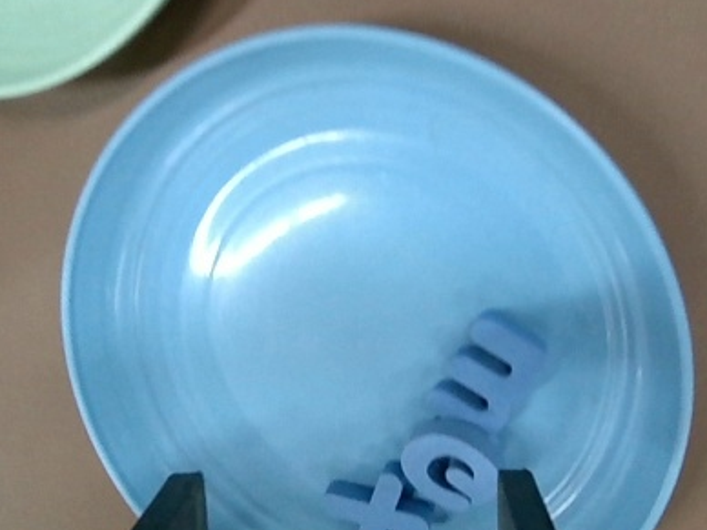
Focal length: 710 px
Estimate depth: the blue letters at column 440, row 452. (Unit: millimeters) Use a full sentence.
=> Along the camera's viewing axis, the blue letters at column 440, row 452 are 222 millimetres out.
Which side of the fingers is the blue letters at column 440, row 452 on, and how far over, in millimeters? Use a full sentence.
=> The sideways correction needed to align the end effector with the blue letters at column 440, row 452 is 25 millimetres to the right.
